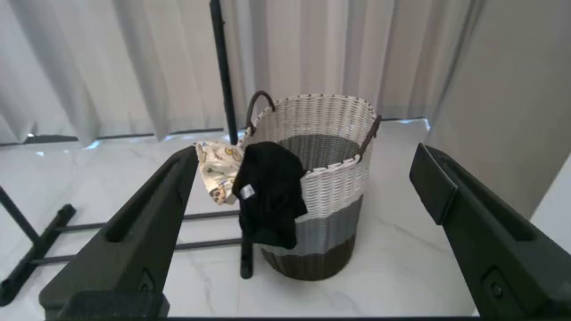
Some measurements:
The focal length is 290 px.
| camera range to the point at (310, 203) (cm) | 64.1 |
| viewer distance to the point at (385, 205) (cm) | 113.7 |
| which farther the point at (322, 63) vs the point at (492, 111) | point at (322, 63) |
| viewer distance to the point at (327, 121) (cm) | 97.4 |
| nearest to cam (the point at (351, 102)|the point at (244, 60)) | point at (351, 102) |
